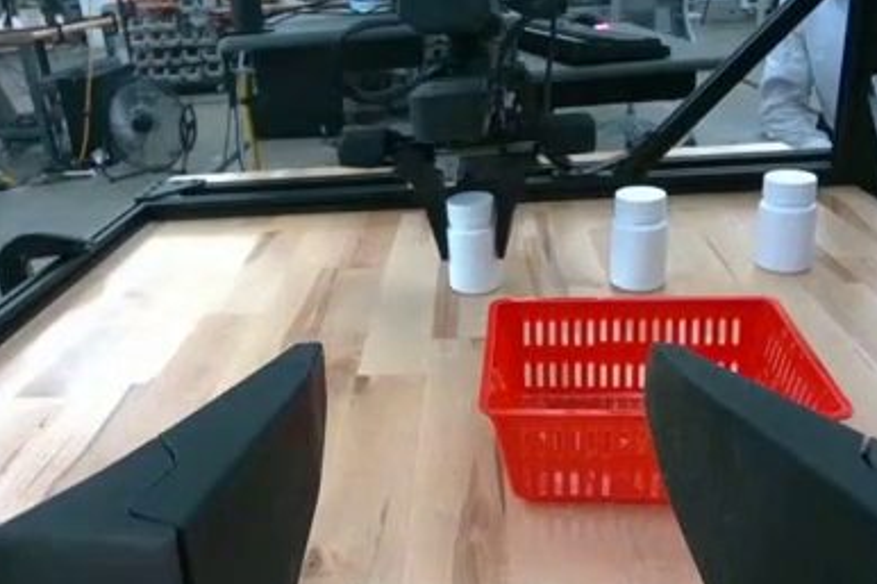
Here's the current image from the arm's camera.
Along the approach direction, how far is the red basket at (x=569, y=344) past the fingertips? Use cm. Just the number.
31

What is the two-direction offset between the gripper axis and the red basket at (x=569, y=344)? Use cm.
right by 8 and down by 16

